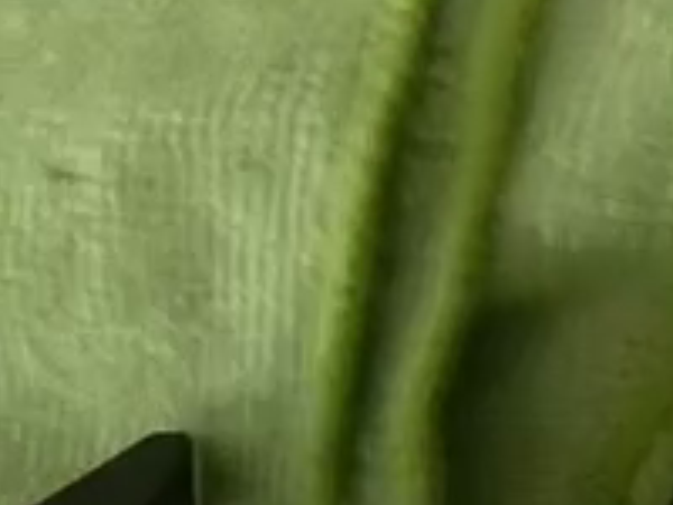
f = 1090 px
- distance from camera to the surface at (264, 129): 110 mm.
- distance the surface at (664, 180) to the surface at (449, 163): 20 mm.
- distance from camera to the surface at (449, 163): 101 mm.
- 3D dist the surface at (519, 176) to the surface at (526, 31): 13 mm.
- the surface at (543, 203) camera depth: 97 mm.
